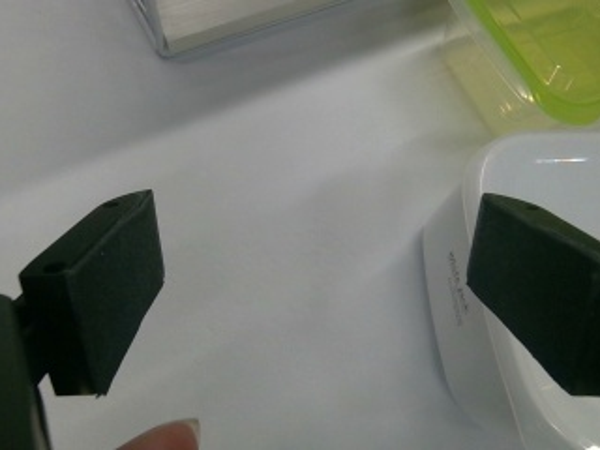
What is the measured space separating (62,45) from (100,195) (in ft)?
0.33

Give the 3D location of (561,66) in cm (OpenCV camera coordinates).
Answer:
(16.4, -10.0, 25.8)

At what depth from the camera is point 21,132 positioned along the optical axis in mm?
203

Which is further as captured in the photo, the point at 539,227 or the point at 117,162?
the point at 117,162

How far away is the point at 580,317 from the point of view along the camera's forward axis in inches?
2.98

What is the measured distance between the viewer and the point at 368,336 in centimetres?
18.3

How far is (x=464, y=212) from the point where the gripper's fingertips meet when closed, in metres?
0.07

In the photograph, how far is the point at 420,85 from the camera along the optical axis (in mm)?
244

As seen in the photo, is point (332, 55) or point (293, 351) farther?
point (332, 55)

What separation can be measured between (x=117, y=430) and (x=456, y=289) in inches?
5.69

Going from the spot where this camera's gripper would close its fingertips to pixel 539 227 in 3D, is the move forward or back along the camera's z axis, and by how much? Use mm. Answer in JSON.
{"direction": "back", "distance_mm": 23}

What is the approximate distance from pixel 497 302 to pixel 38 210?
0.20 metres

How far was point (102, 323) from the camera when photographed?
0.07 meters

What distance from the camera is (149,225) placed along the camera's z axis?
94 mm

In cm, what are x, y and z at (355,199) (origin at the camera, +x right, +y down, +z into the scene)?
(2.8, -1.3, 20.9)

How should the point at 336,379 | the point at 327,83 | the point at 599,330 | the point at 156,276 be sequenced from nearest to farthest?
the point at 599,330
the point at 156,276
the point at 336,379
the point at 327,83

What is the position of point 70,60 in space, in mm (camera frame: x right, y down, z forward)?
(-129, -92, 223)

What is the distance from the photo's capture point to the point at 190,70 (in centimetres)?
23.0

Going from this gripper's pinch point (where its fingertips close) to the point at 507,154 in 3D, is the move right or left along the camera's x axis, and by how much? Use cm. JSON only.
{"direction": "right", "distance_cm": 7.3}

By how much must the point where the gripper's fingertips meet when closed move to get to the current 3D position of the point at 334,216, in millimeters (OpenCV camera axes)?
(16, 0, 97)

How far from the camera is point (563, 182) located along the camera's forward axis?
0.482ft

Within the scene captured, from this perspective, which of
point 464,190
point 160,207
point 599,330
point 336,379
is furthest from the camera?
point 160,207

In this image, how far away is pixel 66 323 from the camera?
6.8 centimetres

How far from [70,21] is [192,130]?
0.348 feet

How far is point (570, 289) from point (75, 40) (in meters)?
0.26

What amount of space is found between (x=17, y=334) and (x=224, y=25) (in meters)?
0.21

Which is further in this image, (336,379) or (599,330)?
(336,379)
